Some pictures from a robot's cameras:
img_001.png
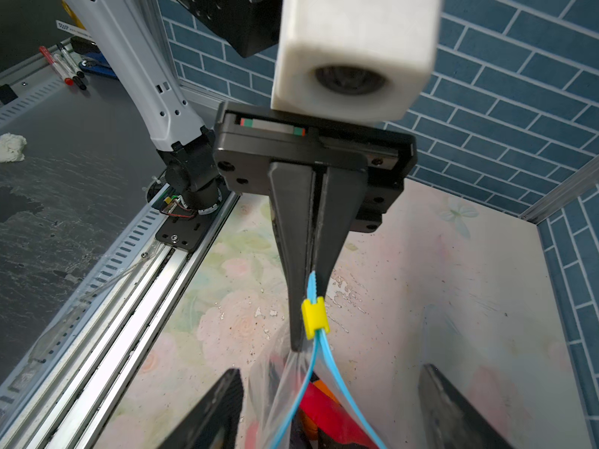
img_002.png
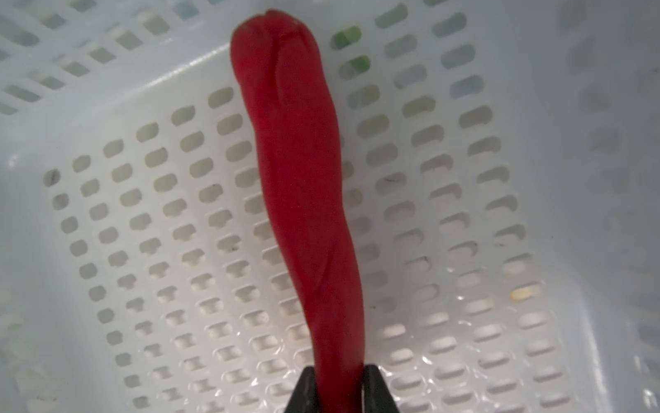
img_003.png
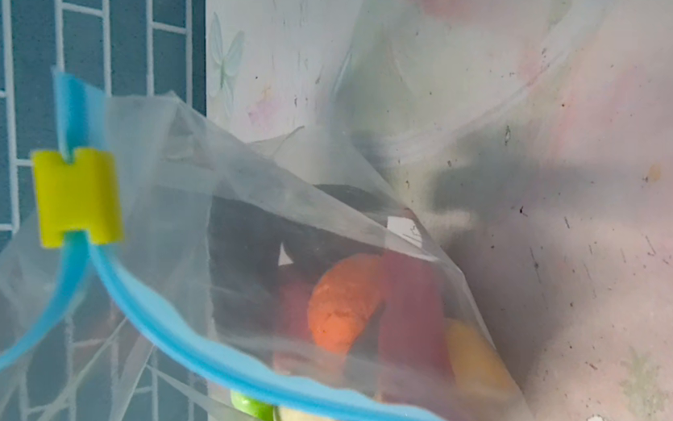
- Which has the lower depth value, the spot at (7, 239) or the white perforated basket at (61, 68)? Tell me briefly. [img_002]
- Pretty sure it's the white perforated basket at (61, 68).
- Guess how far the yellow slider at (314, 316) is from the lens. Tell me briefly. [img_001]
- Its depth is about 0.094 m.
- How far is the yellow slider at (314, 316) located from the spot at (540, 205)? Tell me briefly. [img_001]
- 0.806 m
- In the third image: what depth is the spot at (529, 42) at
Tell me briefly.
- Close to 0.248 m.
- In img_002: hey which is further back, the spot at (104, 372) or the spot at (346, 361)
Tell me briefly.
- The spot at (104, 372) is the farther one.
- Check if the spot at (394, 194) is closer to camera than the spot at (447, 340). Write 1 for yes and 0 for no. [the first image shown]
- 1
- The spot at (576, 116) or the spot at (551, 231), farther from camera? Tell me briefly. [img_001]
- It's the spot at (551, 231).
